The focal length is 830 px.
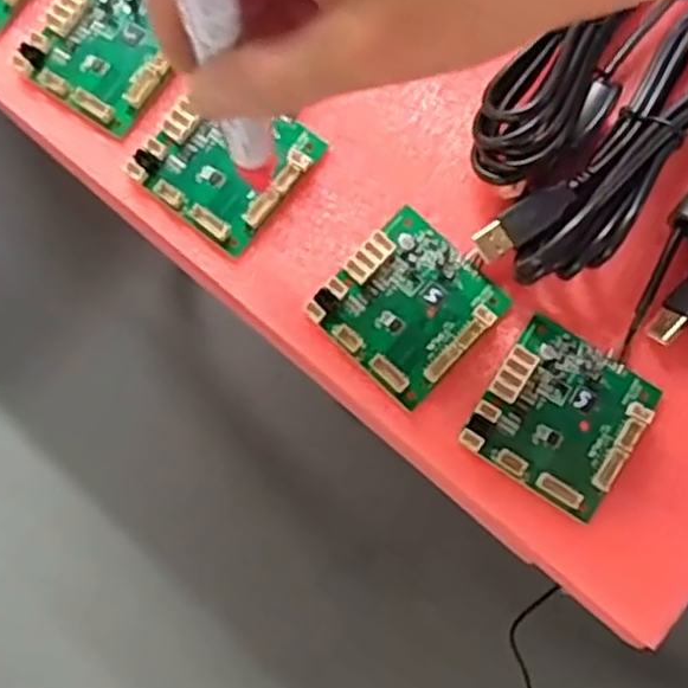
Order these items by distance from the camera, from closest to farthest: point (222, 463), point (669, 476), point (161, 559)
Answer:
1. point (669, 476)
2. point (161, 559)
3. point (222, 463)

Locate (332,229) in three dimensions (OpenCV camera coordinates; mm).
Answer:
(-5, -46, 329)

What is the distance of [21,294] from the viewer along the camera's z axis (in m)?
1.00

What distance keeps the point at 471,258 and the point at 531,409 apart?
0.204 feet

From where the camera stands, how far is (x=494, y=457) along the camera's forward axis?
311 millimetres

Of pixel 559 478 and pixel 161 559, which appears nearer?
pixel 559 478

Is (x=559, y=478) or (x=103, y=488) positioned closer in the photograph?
(x=559, y=478)

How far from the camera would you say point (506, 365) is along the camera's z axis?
1.031ft

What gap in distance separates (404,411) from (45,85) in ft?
0.65

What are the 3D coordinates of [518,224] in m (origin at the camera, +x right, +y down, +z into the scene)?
(0.067, -0.046, 0.313)

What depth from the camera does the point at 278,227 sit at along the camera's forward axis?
0.33 m

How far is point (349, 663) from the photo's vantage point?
2.912 ft

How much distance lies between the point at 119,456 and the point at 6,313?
0.714 feet

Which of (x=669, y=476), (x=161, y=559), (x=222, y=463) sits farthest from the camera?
(x=222, y=463)

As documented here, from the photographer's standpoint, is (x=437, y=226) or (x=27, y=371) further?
(x=27, y=371)

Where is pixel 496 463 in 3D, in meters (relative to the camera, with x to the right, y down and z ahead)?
(0.057, 0.044, 0.310)

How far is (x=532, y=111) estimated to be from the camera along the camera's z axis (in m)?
0.30

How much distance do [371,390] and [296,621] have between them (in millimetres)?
640

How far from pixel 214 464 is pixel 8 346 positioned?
0.27 metres

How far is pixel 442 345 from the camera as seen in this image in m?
0.32

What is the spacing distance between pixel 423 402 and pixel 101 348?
761mm

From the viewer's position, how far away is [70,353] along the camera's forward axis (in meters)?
0.99

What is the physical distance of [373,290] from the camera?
0.32 meters
